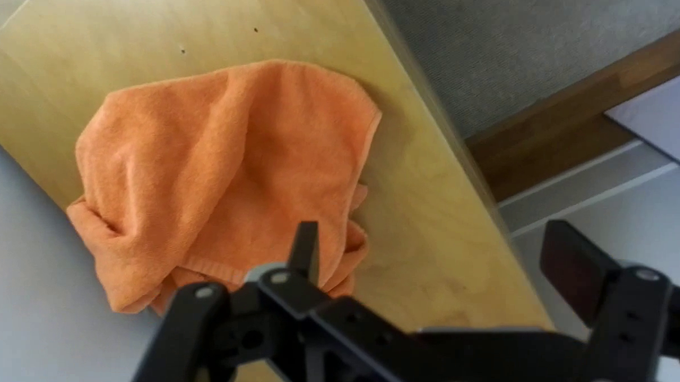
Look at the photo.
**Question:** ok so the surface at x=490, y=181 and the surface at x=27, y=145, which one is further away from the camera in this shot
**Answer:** surface at x=490, y=181

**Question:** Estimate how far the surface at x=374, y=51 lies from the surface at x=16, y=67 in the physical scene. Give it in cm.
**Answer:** 41.8

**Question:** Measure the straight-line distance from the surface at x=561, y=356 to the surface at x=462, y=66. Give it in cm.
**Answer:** 112.1

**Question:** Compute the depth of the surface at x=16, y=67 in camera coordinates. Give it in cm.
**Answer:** 49.4

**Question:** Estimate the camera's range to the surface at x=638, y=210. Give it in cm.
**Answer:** 85.0

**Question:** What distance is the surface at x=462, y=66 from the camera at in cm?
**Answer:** 110.7

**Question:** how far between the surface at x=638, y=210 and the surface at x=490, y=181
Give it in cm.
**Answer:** 39.6

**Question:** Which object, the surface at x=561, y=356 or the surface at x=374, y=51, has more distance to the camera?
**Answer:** surface at x=374, y=51

